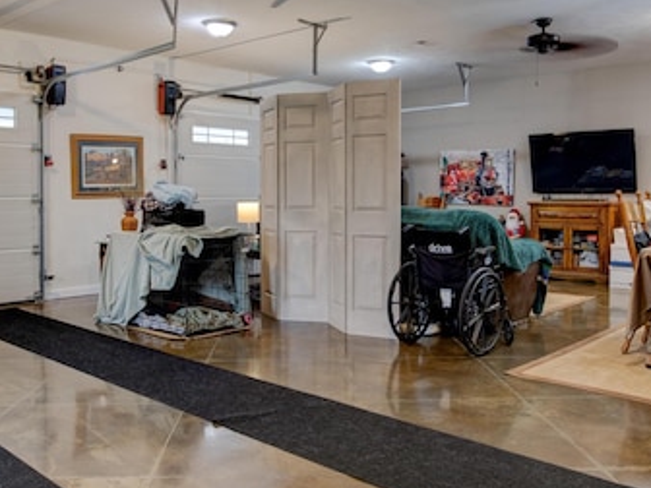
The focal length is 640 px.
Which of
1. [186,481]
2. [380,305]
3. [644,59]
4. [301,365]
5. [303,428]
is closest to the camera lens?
[186,481]

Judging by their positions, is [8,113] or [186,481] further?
[8,113]

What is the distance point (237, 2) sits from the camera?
18.4 ft

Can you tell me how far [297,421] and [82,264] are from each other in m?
4.80

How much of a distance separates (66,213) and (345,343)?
12.7 feet

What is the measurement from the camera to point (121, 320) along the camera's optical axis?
568cm

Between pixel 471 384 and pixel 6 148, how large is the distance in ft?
17.5

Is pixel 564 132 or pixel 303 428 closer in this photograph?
pixel 303 428

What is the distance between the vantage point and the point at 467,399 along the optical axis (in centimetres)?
379

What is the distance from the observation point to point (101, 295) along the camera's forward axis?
19.2 feet

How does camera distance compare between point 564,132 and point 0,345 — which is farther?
point 564,132

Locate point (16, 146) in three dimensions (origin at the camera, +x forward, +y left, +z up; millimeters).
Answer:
(6667, 3313, 1052)

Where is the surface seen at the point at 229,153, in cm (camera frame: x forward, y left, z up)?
(877, 134, 126)

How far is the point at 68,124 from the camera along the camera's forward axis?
708 cm

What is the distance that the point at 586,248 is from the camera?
28.2 ft

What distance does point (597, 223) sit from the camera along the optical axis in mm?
8382

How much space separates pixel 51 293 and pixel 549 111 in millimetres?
7123

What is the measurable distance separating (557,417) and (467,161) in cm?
699

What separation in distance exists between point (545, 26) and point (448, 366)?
3.87 meters

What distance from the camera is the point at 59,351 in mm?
4823

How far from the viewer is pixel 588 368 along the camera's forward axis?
174 inches

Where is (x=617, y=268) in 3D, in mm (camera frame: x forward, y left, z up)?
(7912, -3562, -283)

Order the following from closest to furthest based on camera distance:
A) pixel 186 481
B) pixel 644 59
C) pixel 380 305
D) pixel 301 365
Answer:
pixel 186 481, pixel 301 365, pixel 380 305, pixel 644 59
